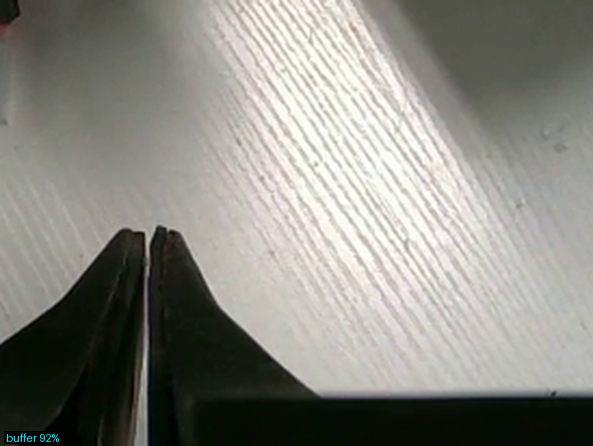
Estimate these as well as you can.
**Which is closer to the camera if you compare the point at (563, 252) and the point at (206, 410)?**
Going with the point at (206, 410).

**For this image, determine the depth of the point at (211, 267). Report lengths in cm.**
Close to 26.8 cm.

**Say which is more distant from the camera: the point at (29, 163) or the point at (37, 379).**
The point at (29, 163) is farther.

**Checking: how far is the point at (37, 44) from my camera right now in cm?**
I'd estimate 26.7 cm.

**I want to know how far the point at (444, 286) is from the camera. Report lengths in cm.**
The point at (444, 286) sits about 27.4 cm away.

